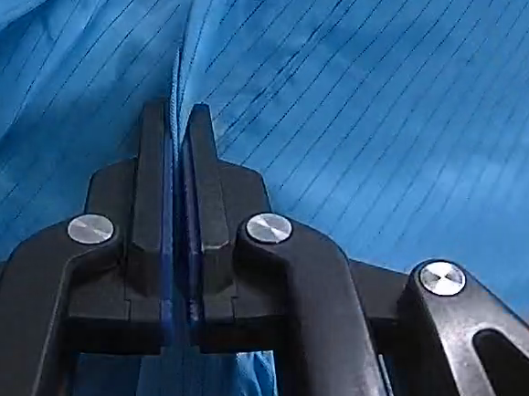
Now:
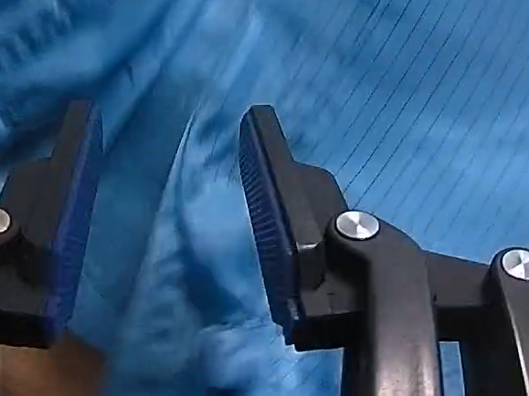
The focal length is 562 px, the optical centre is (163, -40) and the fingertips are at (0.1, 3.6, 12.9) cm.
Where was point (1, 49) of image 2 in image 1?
out of view
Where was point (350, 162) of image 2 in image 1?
[311, 155]
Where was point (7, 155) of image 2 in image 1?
out of view
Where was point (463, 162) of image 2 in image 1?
[435, 169]
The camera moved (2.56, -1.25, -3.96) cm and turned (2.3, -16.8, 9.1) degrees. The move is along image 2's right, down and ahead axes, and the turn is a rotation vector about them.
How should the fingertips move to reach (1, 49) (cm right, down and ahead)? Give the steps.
Same point in image 1: out of view, so can't triangulate
Estimated depth ≈ 18.5 cm
Right of the camera ≈ -5.6 cm
Down from the camera ≈ 3.0 cm
Offset = (right, down, depth) − fingertips = (-5.6, 3.0, 18.5) − (0.1, 3.6, 12.9) = (-5.7, -0.6, 5.6) cm
Between the fingers? no
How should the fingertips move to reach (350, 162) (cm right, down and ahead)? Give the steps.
Same point in image 1: (311, 155)
Lens distortion: large, but it mostly cancels out here
Without the rotation = (311, 155) rotated by (-2.3, 16.8, -9.1) degrees = (550, 167)
Shift in x = 550 − 350 = 200 px
Pixels from centre = 550 − 163 = 387 px
Depth = (focal length × move right − pixels from centre × move ahead) ÷ shift = (562 × 2.56 − 387 × (-3.96)) ÷ 200 = (1438.72 − (-1532.52)) ÷ 200 = 2971.24 ÷ 200 = 14.9 cm
Right of the camera ≈ 5.4 cm
Down from the camera ≈ 5.8 cm
Offset = (right, down, depth) − fingertips = (5.4, 5.8, 14.9) − (0.1, 3.6, 12.9) = (5.3, 2.2, 2.0) cm
Between the fingers? no
